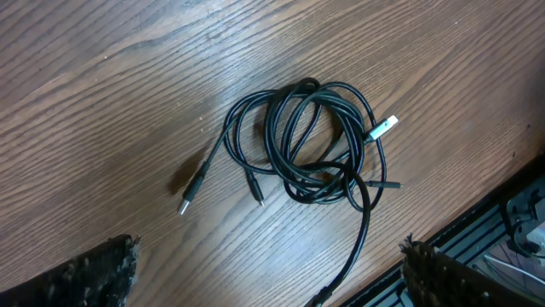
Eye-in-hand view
- How far across, left or right, is the longer plug at (189, 195) from the jaws?
- 2.8 inches left
- How far across, left or right, is the silver-tipped plug at (383, 128) from the jaws?
- 4.0 inches right
- How far should I advance the hand so its fingertips are level with the silver-tipped plug at (383, 128)?
- 6.6 inches
